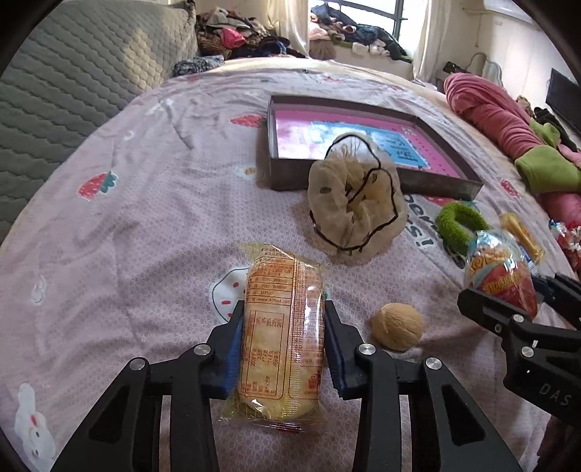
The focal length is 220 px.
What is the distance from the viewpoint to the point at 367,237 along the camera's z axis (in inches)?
6.18

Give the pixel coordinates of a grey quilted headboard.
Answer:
(73, 73)

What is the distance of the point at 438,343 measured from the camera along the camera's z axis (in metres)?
0.121

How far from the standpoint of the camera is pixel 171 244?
159 millimetres

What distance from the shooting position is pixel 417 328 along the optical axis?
0.377 ft

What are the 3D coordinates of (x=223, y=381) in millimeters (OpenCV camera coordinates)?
(-22, 45, 65)

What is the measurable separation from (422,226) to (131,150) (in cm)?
39.9

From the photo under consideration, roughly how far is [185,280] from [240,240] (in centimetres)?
5.2

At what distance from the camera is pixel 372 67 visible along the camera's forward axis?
6.309ft

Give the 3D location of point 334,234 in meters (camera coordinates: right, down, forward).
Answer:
(0.035, -0.011, 0.163)

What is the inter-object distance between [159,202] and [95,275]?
0.305ft

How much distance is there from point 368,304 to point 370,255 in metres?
0.038

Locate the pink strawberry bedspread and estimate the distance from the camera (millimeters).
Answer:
(145, 217), 175 millimeters

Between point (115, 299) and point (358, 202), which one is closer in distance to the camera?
point (115, 299)

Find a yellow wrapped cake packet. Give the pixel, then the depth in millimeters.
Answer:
(281, 337), 94 millimeters

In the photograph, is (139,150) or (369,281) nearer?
(369,281)

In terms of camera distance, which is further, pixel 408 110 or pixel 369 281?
pixel 408 110

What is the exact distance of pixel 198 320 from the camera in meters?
0.129

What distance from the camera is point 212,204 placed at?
0.193 m

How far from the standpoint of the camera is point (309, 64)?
90.3 centimetres
